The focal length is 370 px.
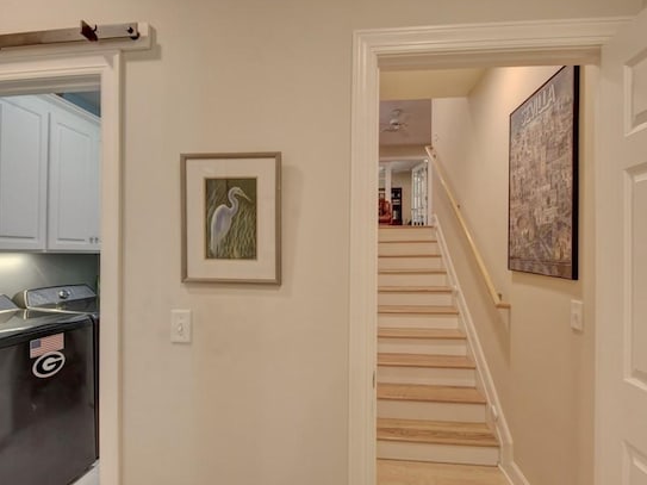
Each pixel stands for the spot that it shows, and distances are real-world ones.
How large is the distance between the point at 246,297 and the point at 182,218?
0.37m

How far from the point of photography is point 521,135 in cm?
222

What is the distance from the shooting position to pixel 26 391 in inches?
75.8

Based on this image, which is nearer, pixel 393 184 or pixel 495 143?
pixel 495 143

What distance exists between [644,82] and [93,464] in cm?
335

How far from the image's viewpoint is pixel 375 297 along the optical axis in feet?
4.36

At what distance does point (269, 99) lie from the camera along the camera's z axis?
1344 millimetres

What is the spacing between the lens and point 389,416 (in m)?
2.71

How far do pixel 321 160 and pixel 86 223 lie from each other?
7.81 ft

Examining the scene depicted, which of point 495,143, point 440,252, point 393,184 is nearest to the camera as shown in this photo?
point 495,143

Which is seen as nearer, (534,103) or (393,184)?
(534,103)

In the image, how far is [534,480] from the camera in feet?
6.77

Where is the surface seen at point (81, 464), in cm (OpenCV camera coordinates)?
(-153, 140, 229)

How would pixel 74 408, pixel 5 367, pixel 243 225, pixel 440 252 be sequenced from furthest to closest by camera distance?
pixel 440 252 → pixel 74 408 → pixel 5 367 → pixel 243 225

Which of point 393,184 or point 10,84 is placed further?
point 393,184

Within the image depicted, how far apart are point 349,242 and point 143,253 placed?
763 millimetres

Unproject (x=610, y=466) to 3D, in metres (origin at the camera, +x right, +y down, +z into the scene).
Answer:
(0.90, 0.71, 1.23)

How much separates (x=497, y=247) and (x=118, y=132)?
2.43 metres

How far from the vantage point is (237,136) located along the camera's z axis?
1.35 metres

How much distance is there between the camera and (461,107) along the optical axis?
11.6 feet

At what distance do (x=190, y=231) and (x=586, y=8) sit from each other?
155 centimetres

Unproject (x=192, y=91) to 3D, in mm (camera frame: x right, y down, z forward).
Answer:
(-486, -559, 1356)

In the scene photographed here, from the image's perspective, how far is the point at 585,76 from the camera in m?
1.64
